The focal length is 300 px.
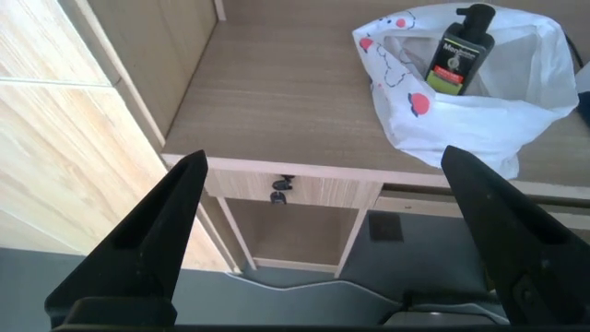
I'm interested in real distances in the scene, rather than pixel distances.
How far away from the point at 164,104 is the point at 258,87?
0.15 meters

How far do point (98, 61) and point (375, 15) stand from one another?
1.705ft

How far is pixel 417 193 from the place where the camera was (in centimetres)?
50.2

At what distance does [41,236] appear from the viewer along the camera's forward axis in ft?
2.84

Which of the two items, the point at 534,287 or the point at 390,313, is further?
the point at 390,313

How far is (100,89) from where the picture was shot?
0.33 metres

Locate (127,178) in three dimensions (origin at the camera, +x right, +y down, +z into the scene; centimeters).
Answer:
(-27.7, 0.9, 49.4)

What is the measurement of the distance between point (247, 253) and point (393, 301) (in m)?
0.50

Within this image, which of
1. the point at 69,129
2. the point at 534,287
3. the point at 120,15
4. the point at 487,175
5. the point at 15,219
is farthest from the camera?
the point at 15,219

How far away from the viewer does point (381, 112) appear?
43.0 centimetres

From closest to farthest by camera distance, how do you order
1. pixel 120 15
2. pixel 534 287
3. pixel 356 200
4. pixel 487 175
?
1. pixel 534 287
2. pixel 487 175
3. pixel 120 15
4. pixel 356 200

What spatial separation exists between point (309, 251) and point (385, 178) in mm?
591

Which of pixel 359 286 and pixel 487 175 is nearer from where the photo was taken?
pixel 487 175

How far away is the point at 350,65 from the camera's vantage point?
519mm

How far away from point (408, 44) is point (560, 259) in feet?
1.62

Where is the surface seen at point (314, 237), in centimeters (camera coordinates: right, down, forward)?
(5.9, 20.6, 97.0)

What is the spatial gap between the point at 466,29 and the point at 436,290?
0.87m

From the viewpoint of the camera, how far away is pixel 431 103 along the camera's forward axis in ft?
1.13

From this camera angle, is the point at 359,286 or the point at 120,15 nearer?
the point at 120,15

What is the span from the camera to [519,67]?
0.47m

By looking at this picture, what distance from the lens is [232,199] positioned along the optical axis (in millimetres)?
644

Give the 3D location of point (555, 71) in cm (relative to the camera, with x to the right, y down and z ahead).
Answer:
(37.4, -14.7, 43.5)

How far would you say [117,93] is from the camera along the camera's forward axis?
1.094ft
